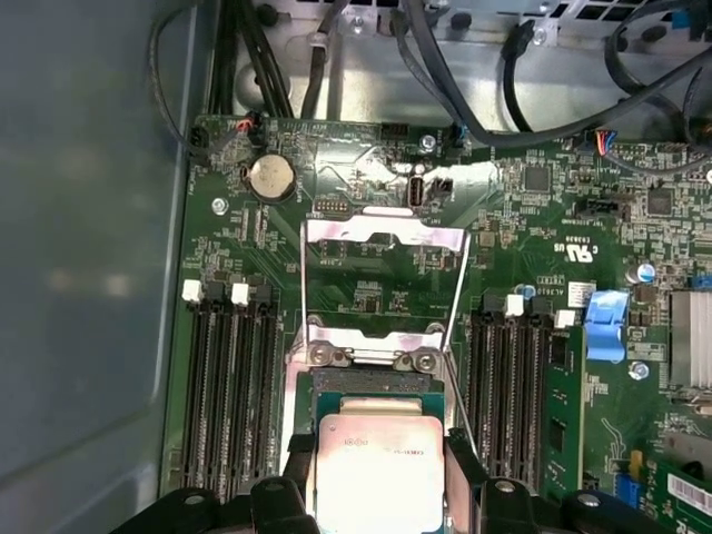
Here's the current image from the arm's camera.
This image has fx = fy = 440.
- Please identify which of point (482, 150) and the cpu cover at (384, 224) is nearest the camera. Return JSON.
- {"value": "cpu cover at (384, 224)"}
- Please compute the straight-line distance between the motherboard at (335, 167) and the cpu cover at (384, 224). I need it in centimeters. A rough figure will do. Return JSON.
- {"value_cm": 6}
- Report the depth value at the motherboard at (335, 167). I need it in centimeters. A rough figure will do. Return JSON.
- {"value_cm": 21}
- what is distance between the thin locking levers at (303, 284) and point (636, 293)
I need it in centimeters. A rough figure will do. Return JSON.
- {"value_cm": 15}
